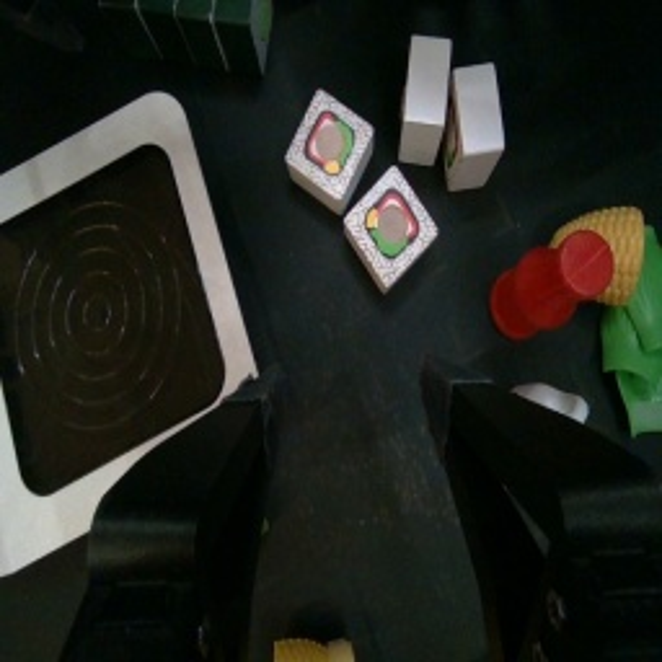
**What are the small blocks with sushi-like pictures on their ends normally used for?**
Pretend food play

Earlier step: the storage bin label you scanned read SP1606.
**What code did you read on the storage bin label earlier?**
The storage bin label read SP1606.

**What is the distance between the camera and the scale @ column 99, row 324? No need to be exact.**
22 centimeters

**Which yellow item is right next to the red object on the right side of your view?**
A yellow piece that looks like toy corn is right next to the red object.

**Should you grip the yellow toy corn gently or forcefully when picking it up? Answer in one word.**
Gently

